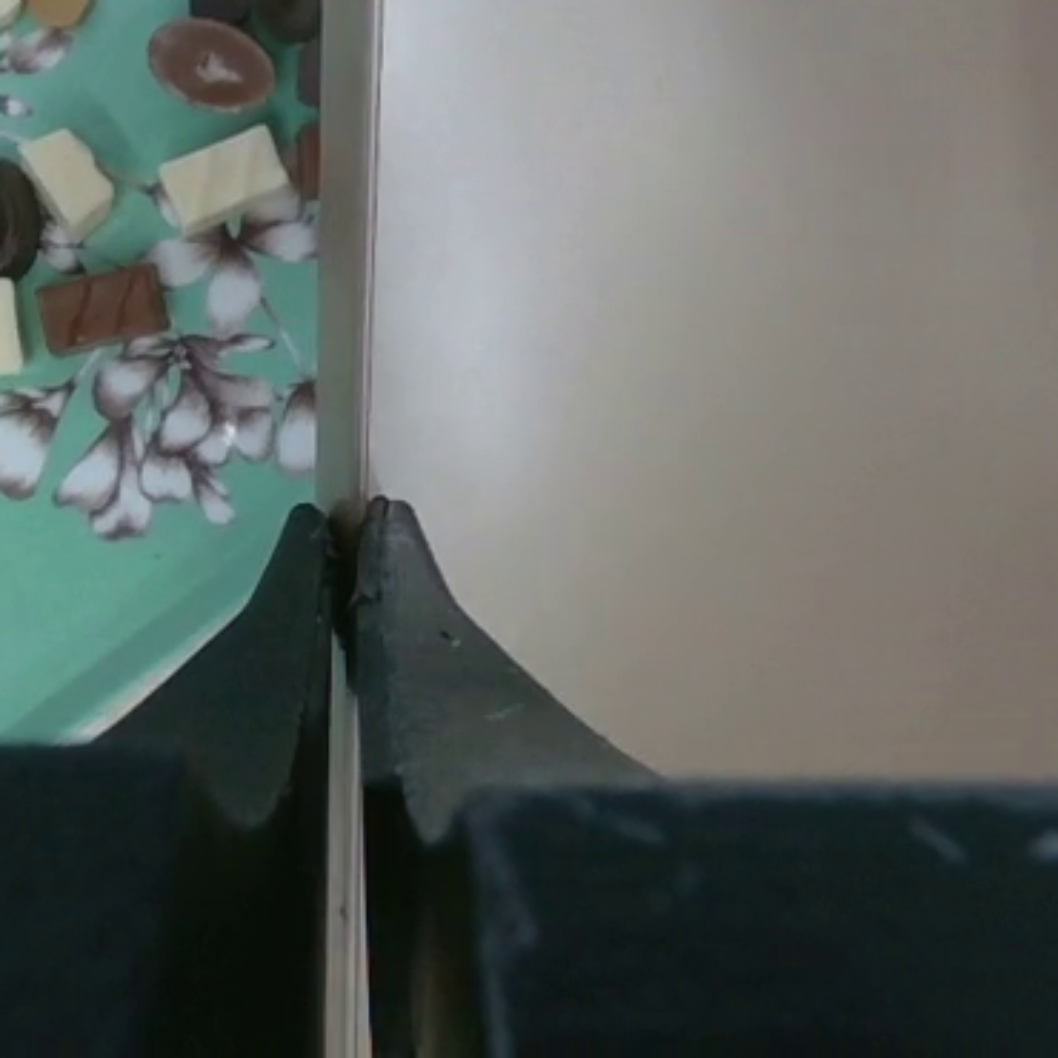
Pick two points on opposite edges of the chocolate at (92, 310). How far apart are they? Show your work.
Actual size ≈ 3.4 cm
Opposite edges: (44, 322), (164, 293)
Apparent size = √((164 − 44)² + (322 − 293)²) = 123 px
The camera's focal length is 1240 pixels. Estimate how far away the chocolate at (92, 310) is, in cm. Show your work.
Distance = focal length × actual size / apparent size = 1240 × 3.4 / 123 = 34.3 cm
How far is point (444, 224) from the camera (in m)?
0.148
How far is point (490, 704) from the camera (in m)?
0.086
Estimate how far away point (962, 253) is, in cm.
18.3
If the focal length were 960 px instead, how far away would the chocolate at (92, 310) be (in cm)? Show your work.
Distance = focal length × actual size / apparent size = 960 × 3.4 / 123 = 26.5 cm
